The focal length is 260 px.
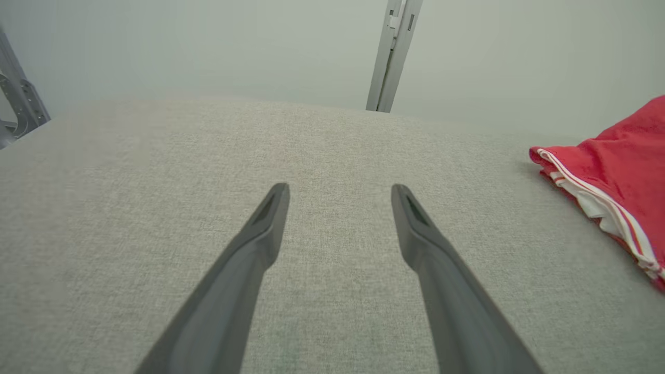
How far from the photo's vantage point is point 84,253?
0.17 m

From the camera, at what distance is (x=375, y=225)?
0.22 m

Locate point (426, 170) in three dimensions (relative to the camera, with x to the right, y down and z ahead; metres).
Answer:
(0.111, -0.009, 0.294)

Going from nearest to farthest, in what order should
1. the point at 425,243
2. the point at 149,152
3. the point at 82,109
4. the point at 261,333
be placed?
the point at 425,243 → the point at 261,333 → the point at 149,152 → the point at 82,109

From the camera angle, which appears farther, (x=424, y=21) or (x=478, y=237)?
(x=424, y=21)

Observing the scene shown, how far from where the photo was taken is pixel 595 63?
0.67 metres

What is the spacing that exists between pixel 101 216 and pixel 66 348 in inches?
3.90

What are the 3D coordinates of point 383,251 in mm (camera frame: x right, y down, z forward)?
(42, 59, 202)

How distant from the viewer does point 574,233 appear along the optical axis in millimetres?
244

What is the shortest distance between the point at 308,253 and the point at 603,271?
0.27 meters

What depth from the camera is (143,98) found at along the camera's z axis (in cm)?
37.0

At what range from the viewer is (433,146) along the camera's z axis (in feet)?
1.12

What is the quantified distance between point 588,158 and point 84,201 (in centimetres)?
52.7

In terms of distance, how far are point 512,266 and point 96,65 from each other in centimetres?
99.2

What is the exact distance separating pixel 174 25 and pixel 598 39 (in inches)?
43.44

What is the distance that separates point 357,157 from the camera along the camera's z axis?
29.7cm

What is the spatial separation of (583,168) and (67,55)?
1.12 meters

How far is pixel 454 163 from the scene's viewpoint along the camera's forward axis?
1.026 ft

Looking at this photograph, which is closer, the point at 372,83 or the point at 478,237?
the point at 478,237

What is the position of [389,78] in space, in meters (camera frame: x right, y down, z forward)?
(0.163, -0.279, 0.700)

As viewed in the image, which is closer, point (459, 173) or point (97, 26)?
point (459, 173)

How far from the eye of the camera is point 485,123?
0.78 metres

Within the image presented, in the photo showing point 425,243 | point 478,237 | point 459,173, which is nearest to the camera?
point 425,243
